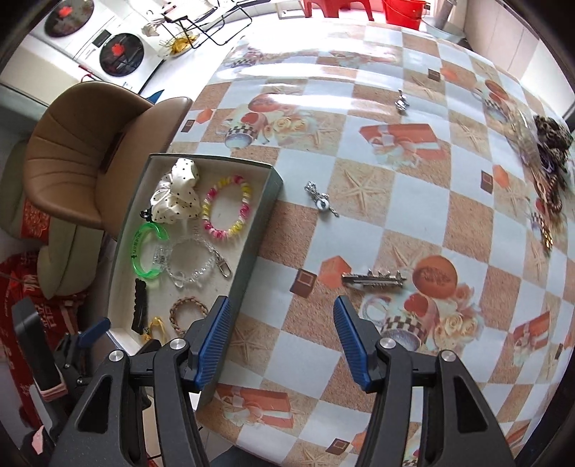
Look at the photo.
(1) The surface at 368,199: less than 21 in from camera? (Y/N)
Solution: Y
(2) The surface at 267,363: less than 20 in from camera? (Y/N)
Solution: Y
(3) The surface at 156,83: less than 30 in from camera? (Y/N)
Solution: N
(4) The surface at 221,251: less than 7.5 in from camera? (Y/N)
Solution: N
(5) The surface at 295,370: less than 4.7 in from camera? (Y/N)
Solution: N
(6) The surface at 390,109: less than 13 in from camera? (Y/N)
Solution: Y
